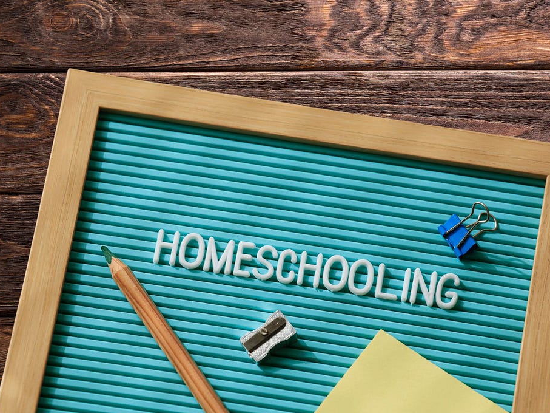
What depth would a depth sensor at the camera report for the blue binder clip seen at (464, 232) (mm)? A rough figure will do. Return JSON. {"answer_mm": 413}
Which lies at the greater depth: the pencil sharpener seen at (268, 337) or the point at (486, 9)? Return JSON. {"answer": "point at (486, 9)"}
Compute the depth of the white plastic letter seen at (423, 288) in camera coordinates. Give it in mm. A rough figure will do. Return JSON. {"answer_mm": 416}
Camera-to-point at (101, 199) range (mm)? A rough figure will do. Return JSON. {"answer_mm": 418}
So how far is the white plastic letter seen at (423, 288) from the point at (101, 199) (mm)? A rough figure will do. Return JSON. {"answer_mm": 166}
